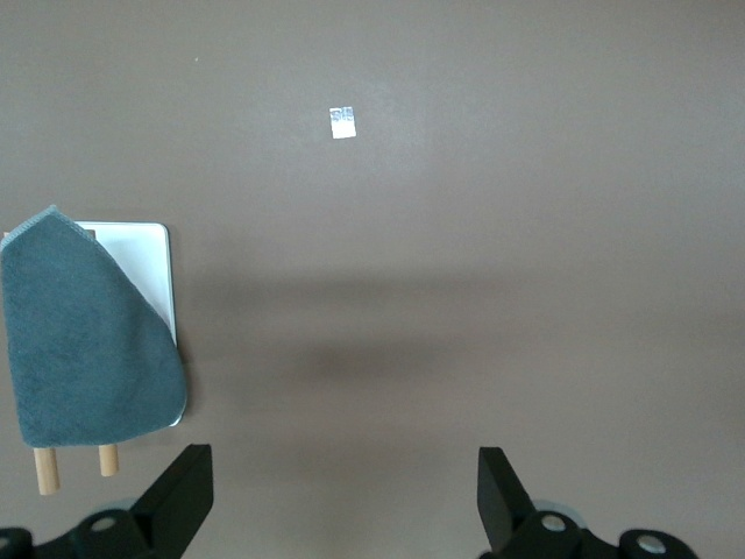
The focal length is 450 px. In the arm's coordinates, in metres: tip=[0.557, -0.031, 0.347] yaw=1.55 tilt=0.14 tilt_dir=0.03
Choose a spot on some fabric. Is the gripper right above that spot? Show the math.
Fabric: at (97, 372)
Where the gripper would land: (364, 267)
Gap right in the picture ≈ -0.248 m
Gap up in the picture ≈ -0.071 m
Picture right, in the arm's axes = (cos(yaw), sin(yaw)) = (cos(1.55), sin(1.55)) = (0.021, 1.000)
Picture up, in the arm's axes = (-sin(yaw), cos(yaw)) = (-1.000, 0.021)
Move = gap right × picture right + gap up × picture up = -0.248 × (0.021, 1.000) + (-0.071) × (-1.000, 0.021) = (0.066, -0.249) m
Goal = tip + move = (0.557, -0.031) + (0.066, -0.249) = (0.623, -0.280) m
Distance to move = √(0.066² + (-0.249)²) = 0.258 m
Lined up (within 0.02 m)? 0.258 ≥ 0.02, so no
